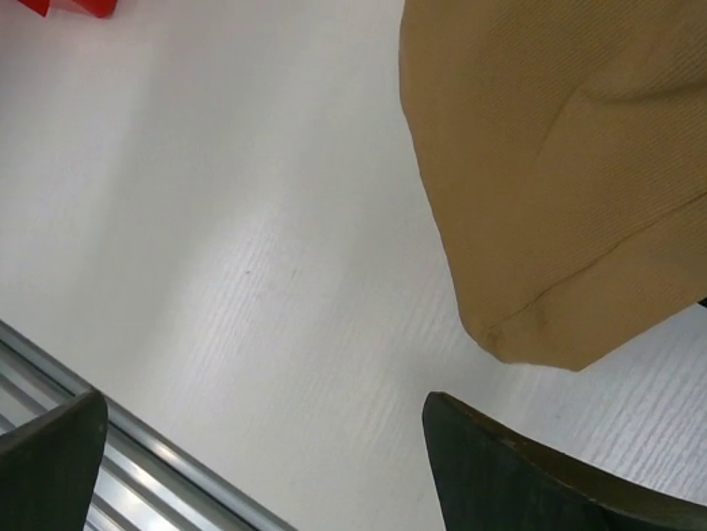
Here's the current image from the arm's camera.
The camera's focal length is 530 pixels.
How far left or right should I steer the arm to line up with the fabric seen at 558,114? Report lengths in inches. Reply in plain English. Lining my fingers up with the fabric seen at 558,114 takes a sideways move of 4.6 in to the right.
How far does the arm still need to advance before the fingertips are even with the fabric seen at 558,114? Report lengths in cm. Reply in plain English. The along-axis distance from the fingertips to the fabric seen at 558,114 works out to 12.3 cm.
